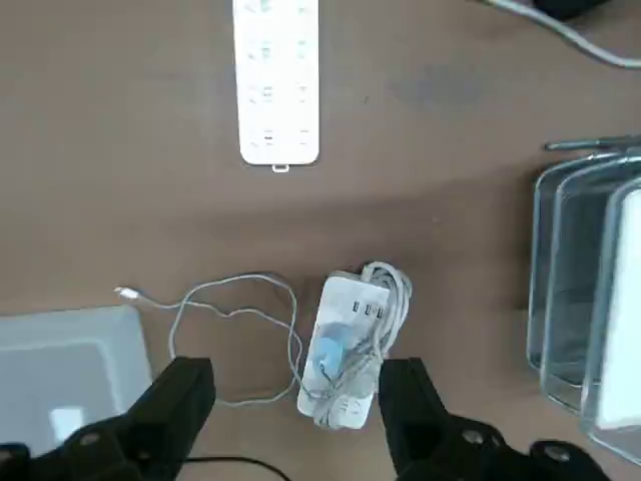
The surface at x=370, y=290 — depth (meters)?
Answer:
0.433 meters
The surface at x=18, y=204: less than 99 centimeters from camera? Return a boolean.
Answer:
true
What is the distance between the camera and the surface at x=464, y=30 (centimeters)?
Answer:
40.7 centimeters
